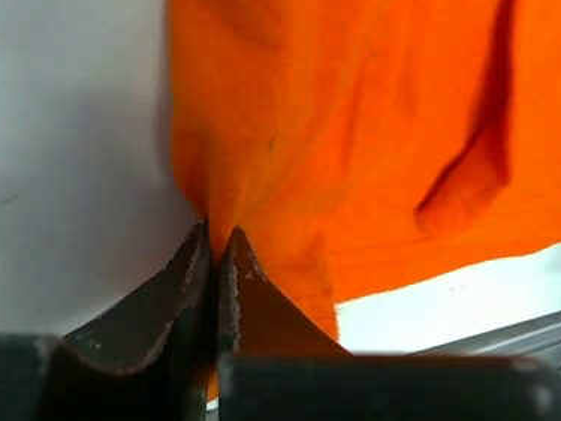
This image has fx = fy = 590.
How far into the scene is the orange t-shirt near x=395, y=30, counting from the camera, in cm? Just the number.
16.5
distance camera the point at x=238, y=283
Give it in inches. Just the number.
4.0
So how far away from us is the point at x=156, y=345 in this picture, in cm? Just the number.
7.6
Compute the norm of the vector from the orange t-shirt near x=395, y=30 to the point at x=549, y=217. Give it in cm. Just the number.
13.1
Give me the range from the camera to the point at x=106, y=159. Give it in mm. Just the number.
136
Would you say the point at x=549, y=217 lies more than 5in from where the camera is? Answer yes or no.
Yes
